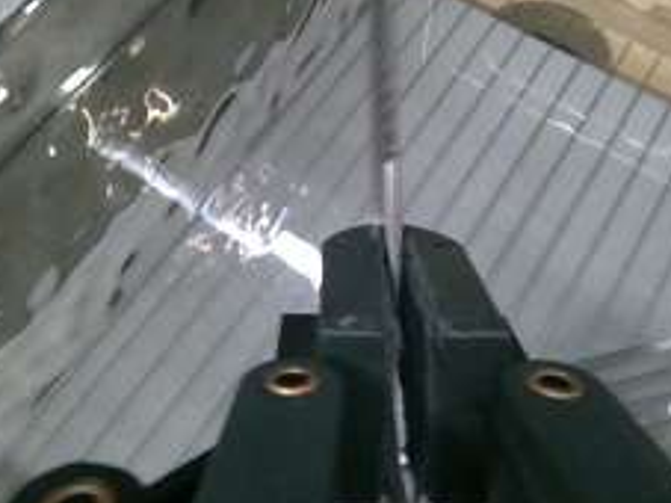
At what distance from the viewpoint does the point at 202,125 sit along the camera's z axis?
0.167 metres

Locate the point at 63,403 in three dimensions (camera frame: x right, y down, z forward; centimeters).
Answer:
(-7.1, 3.9, 16.6)

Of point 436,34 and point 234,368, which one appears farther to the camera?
point 436,34

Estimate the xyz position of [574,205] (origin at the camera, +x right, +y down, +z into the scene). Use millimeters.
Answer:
(70, -14, 189)

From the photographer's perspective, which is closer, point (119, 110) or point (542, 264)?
point (119, 110)

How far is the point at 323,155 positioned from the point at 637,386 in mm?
107

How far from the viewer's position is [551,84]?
204 millimetres

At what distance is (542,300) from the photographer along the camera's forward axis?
178 mm

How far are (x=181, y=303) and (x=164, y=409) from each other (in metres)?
0.028

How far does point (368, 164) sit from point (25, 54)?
0.102 meters

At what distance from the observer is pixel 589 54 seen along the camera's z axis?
0.684ft

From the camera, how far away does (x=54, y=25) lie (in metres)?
0.121

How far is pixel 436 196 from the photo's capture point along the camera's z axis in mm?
189

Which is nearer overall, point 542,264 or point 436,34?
point 542,264

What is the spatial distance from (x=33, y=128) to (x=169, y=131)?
0.040m

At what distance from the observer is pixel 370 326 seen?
3.09 inches

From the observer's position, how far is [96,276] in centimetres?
16.2
